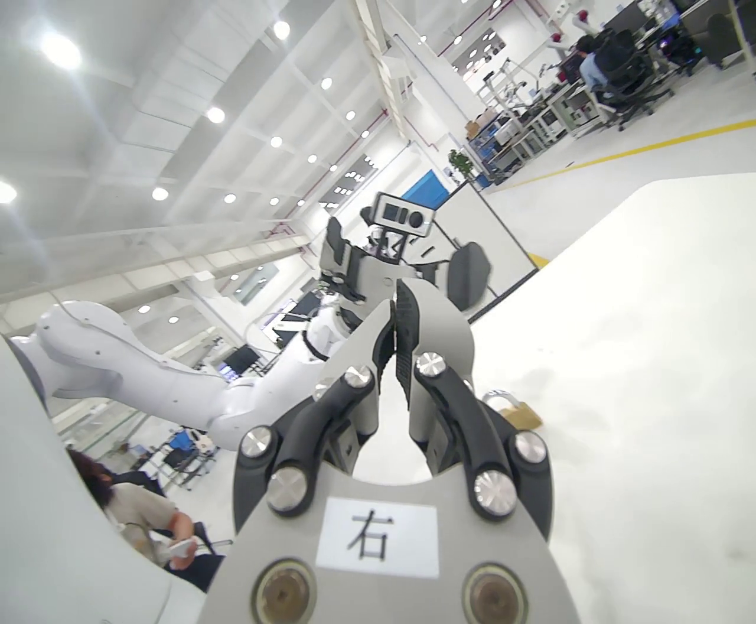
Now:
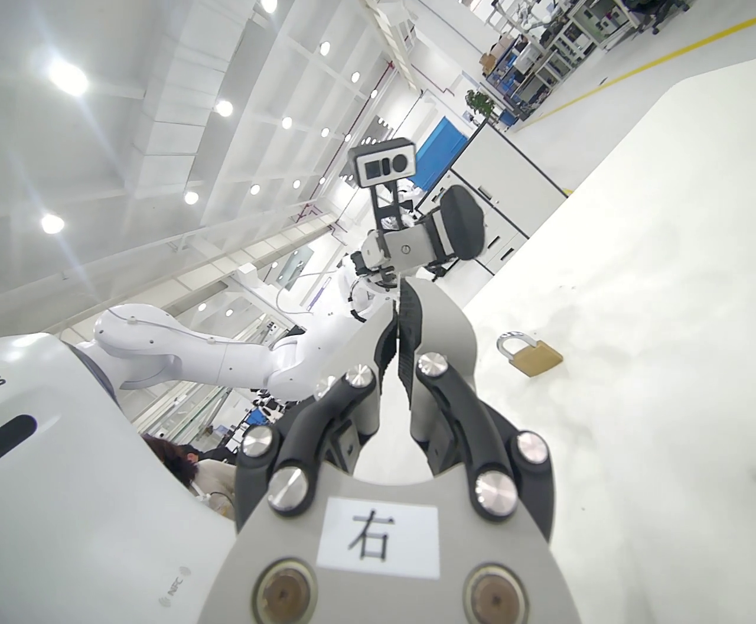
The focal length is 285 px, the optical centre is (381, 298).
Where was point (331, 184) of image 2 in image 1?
[309, 207]
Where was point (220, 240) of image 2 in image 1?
[181, 242]
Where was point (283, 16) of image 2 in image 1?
[293, 45]
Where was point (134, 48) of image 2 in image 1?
[136, 36]
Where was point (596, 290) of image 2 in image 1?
[575, 363]
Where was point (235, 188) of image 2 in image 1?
[208, 193]
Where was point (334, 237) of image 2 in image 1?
[303, 259]
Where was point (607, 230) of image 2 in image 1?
[584, 306]
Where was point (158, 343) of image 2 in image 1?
[105, 355]
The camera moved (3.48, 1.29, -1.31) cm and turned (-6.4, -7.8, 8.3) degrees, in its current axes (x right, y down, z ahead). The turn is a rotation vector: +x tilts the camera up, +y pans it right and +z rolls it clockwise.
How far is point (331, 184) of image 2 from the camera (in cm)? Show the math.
In image 1: (309, 207)
Lens distortion: small
With the camera's turn undone = (309, 207) rotated by (6.4, 7.8, -8.3) degrees = (332, 183)
Parallax in x = 332 - 331 = 1 px, too small to triangulate
Depth ≈ 599.1 cm
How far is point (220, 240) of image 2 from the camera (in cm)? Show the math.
In image 1: (181, 242)
Lens distortion: too large to triangulate
Depth ≈ 480.4 cm
